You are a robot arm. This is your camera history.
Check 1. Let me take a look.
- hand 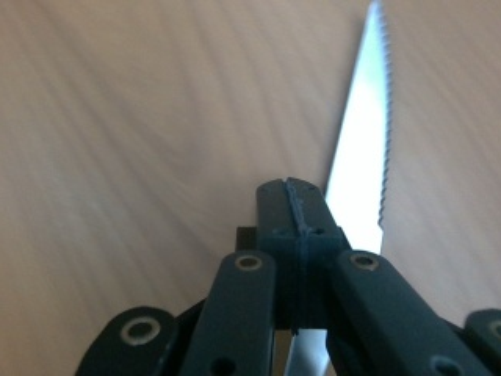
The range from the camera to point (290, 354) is 0.089 meters.
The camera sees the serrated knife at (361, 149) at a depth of 0.111 meters.
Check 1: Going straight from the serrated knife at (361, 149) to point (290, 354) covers 0.066 meters.
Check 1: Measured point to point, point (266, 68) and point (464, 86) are 0.065 meters apart.
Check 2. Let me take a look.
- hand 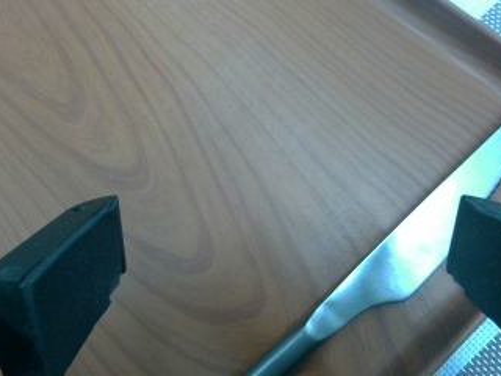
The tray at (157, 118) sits 0.155 meters from the camera.
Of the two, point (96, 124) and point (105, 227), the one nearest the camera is point (105, 227).
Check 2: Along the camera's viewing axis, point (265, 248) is 0.137 meters out.
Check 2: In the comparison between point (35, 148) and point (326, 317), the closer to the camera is point (326, 317).
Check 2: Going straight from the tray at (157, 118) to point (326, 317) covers 0.110 meters.
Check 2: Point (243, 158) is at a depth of 0.146 meters.
